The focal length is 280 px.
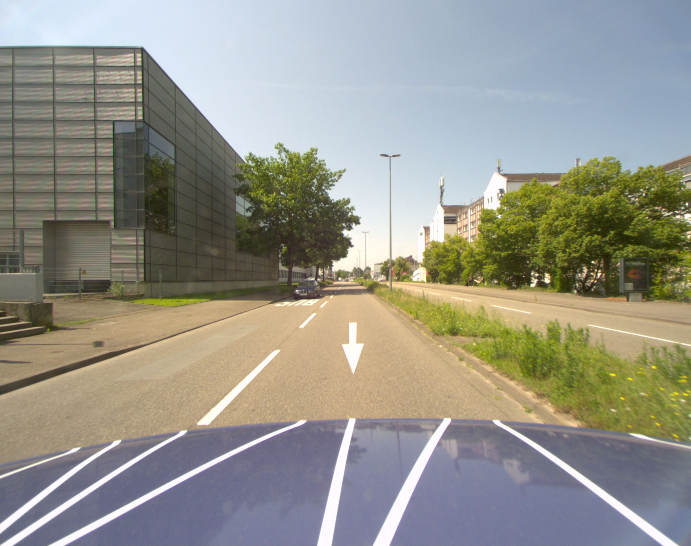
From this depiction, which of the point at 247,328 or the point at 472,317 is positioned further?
the point at 247,328

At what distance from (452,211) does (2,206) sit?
68593 millimetres

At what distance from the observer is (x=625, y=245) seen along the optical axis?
16.0 m

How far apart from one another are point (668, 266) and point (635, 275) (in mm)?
2233

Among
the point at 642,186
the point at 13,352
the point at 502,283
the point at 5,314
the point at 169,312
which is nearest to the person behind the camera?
the point at 13,352

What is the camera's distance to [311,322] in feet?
34.4

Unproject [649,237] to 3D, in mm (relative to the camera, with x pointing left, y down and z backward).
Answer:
(-17048, -1984, -15339)

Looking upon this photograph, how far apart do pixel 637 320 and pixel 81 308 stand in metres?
22.4

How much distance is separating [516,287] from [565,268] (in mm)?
6015

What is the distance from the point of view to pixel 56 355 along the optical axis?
248 inches

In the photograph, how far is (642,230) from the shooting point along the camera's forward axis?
1514cm

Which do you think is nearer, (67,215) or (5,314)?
(5,314)

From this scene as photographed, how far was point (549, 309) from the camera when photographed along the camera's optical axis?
13.8 meters

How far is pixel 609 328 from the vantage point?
867cm

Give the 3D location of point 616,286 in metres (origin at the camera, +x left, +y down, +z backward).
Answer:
(-16.67, 0.82, -16.87)

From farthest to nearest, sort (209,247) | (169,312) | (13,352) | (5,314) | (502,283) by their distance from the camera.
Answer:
(502,283) → (209,247) → (169,312) → (5,314) → (13,352)

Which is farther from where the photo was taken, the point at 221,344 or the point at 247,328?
the point at 247,328

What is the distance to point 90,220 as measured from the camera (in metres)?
17.7

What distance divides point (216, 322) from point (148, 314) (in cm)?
383

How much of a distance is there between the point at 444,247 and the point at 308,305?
113ft

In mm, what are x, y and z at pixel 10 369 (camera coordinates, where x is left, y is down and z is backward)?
(6232, 1801, -5375)

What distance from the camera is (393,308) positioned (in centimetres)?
1302

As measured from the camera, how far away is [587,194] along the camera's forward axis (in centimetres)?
1914
